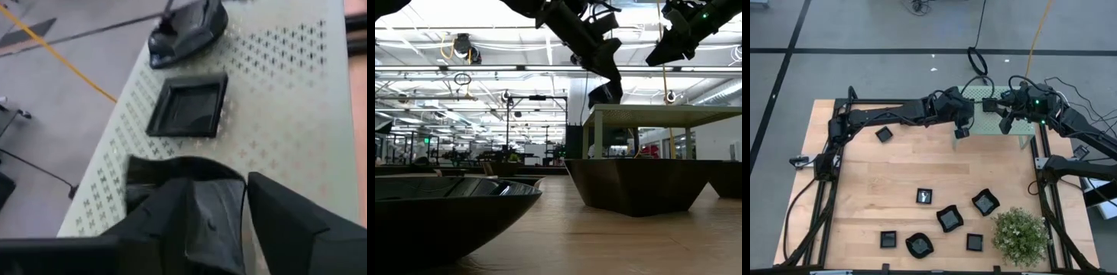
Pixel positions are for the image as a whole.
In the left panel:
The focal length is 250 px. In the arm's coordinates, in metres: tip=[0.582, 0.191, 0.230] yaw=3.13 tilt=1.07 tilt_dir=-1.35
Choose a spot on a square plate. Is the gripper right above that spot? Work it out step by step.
Square plate: at (189, 107)
Where the gripper would land: (215, 180)
Error right in the image ≈ -0.033 m
Error up in the image ≈ 0.103 m
Image right, in the arm's axes = (cos(yaw), sin(yaw)) = (cos(3.13), sin(3.13)) = (-1.000, 0.012)
Image up, in the arm's axes = (-sin(yaw), cos(yaw)) = (-0.012, -1.000)
Move = error right * image right + error up * image up = -0.033 * (-1.000, 0.012) + 0.103 * (-0.012, -1.000) = (0.032, -0.103) m
New position = tip + move = (0.582, 0.191) + (0.032, -0.103) = (0.614, 0.088) m
Distance to move = sqrt(0.032^2 + (-0.103)^2) = 0.108 m
Lined up (within 0.02 m)? 0.108 >= 0.02, so no
